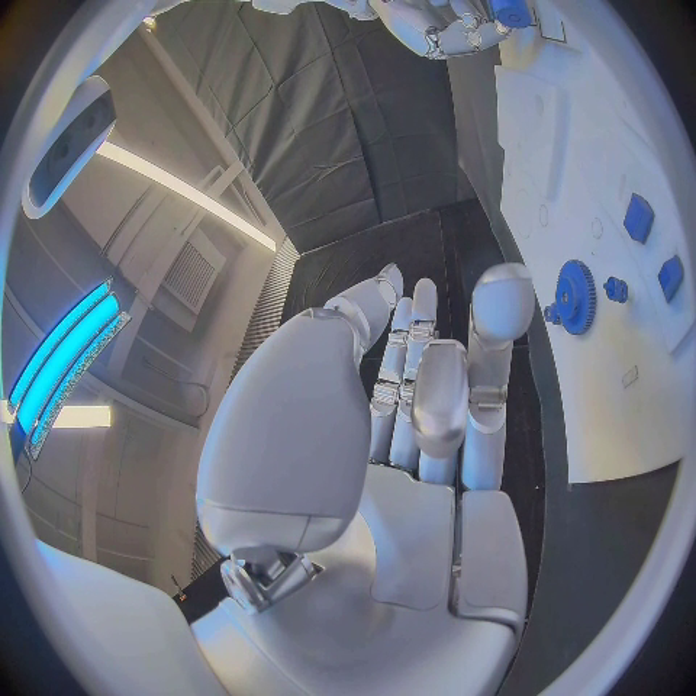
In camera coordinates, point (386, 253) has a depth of 105 cm.
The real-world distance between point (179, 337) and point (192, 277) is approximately 42 cm.
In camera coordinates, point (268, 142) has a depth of 84 cm.
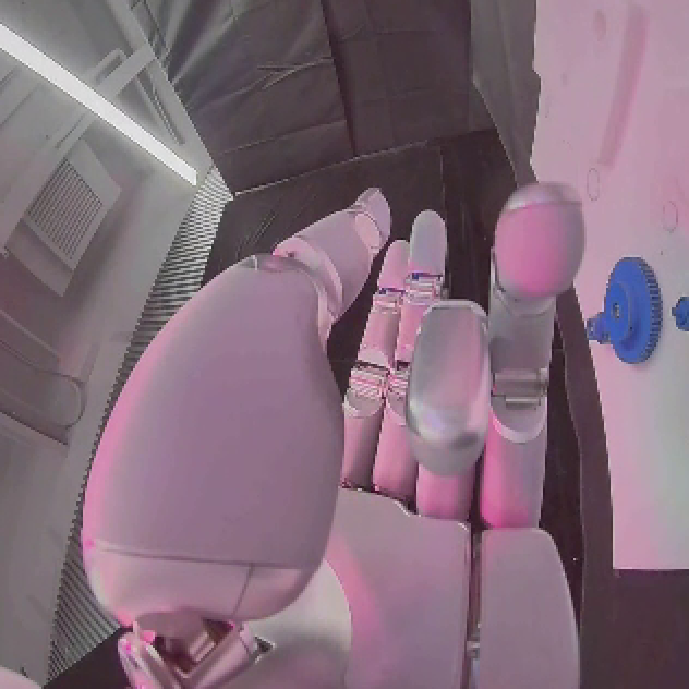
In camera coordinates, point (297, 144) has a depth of 116 cm.
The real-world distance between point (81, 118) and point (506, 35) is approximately 183 cm.
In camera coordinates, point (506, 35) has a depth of 31 cm.
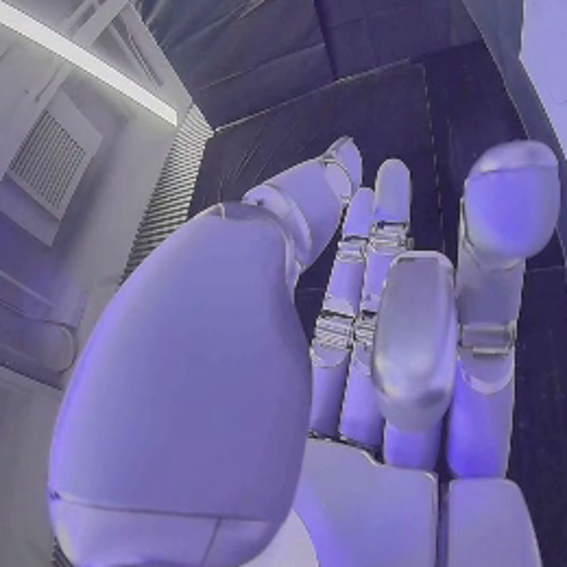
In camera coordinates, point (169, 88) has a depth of 211 cm.
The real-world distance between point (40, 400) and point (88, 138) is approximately 125 cm.
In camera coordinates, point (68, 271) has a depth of 137 cm.
